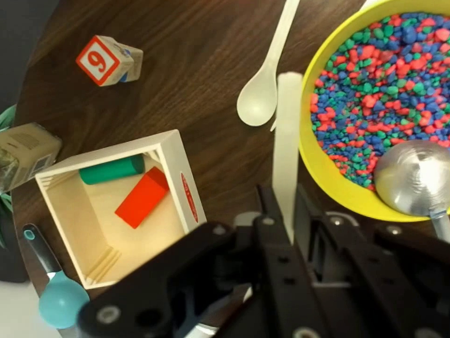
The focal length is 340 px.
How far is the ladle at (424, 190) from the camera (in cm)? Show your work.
True size ≈ 5.9 cm
Edge pixels: (409, 215), (449, 152)
Size in the image = √((449 - 409)² + (215 - 152)²) = 75 px
Depth = focal length × true size / size in the image = 340 × 5.9 / 75 = 26.7 cm
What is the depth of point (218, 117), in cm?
34.7
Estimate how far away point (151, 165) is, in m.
0.36
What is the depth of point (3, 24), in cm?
96.7
